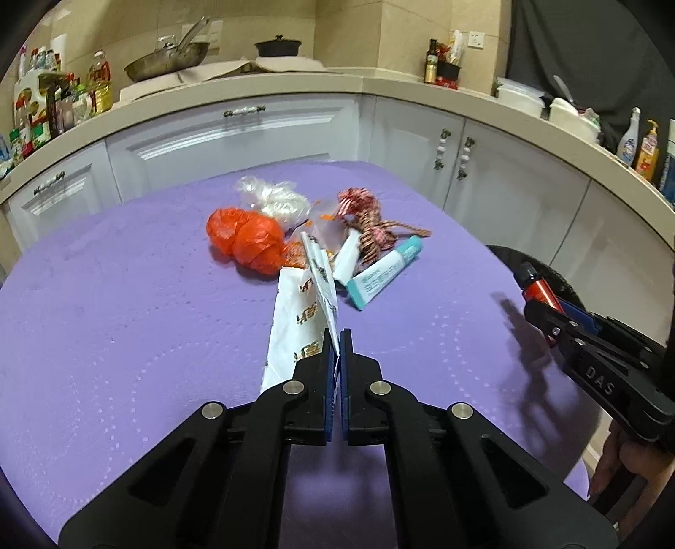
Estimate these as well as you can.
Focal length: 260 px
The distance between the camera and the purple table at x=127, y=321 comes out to 162 millimeters.
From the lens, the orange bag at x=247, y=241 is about 187 millimeters away.
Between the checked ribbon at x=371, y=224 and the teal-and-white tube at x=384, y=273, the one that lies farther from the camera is the checked ribbon.
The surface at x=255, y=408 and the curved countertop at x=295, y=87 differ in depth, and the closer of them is the surface at x=255, y=408.
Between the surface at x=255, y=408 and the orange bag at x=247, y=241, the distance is 142 millimeters.
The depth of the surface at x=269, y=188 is 251 millimeters.
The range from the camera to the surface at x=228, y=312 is 181 millimeters.
